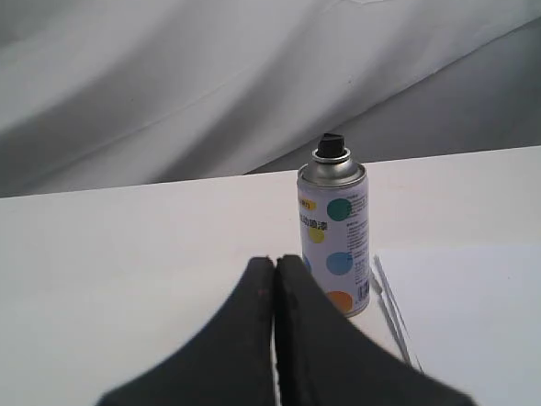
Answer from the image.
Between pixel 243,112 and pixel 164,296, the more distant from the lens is pixel 243,112.
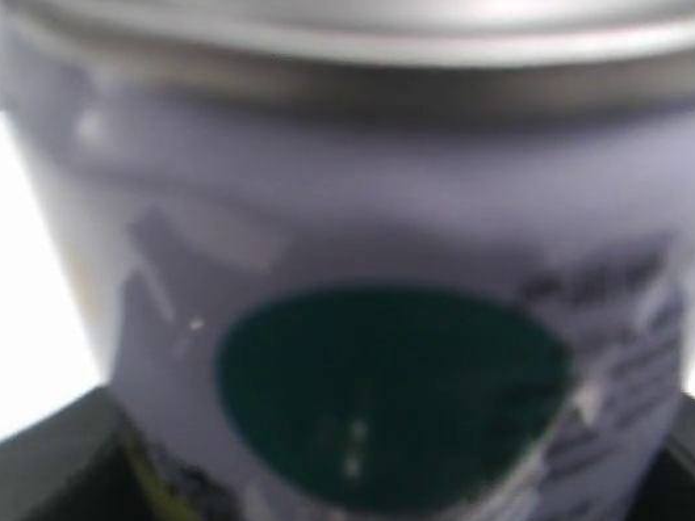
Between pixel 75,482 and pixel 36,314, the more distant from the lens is pixel 36,314.
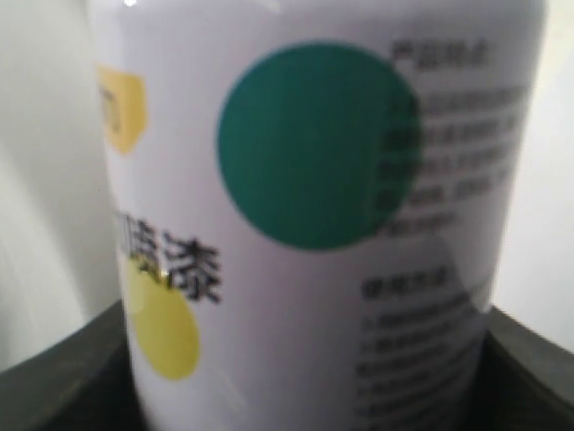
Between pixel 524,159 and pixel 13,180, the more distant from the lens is pixel 13,180.
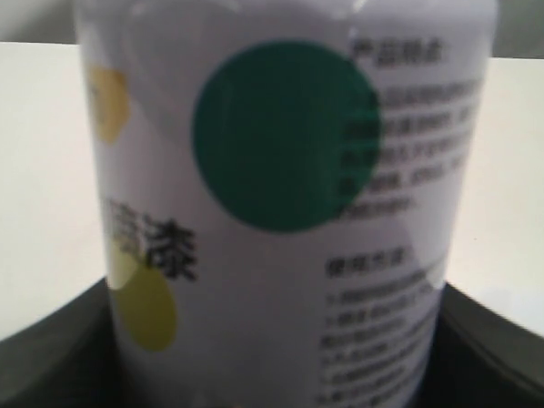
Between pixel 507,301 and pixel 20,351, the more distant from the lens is pixel 507,301.
